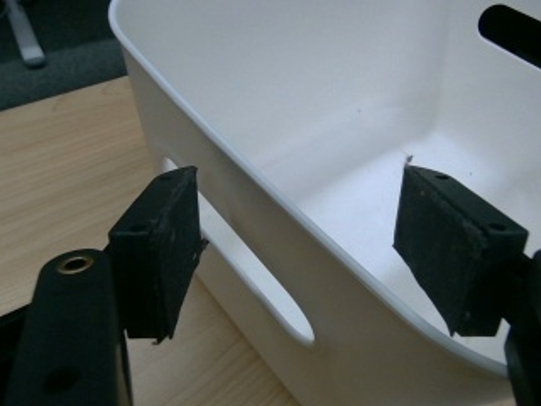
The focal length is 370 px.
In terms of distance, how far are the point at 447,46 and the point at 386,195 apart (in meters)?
0.138

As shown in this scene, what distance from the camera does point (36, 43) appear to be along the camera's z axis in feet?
4.709

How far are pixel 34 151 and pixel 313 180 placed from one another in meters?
0.210

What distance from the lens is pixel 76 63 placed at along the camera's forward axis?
1.440 metres

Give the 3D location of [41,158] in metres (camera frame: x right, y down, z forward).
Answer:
(-0.171, -0.033, 0.274)

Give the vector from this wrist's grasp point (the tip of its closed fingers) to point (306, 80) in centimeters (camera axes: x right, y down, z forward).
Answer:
(2.1, -8.5, 16.0)

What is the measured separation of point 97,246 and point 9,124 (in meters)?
0.143

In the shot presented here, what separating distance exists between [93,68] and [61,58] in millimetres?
142

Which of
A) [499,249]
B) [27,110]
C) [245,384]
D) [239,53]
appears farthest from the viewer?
[27,110]

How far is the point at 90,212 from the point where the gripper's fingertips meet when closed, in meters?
0.191

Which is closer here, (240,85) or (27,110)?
(240,85)

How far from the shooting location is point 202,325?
0.211m

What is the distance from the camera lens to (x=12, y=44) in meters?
1.468

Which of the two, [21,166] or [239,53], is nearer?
[239,53]

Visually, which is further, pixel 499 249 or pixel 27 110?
pixel 27 110

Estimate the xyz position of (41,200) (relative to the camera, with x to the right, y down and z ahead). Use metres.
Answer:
(-0.157, -0.002, 0.251)

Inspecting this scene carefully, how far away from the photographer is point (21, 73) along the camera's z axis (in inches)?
53.94

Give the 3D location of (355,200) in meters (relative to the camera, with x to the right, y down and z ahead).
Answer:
(0.060, -0.002, 0.259)

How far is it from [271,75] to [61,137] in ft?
0.565

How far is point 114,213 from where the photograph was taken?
0.819 ft

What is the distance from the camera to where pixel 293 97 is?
0.268 meters

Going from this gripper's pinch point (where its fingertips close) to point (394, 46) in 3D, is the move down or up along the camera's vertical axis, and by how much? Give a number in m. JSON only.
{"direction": "up", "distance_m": 0.121}

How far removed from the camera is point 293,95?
26.7 cm

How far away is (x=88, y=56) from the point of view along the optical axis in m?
1.472

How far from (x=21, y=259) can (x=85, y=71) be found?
4.672 feet

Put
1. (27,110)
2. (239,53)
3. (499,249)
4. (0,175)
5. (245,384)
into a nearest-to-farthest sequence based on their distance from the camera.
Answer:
(499,249) → (245,384) → (239,53) → (0,175) → (27,110)

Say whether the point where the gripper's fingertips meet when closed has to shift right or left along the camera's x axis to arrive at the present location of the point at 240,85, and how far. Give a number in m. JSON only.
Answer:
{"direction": "left", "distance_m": 0.025}
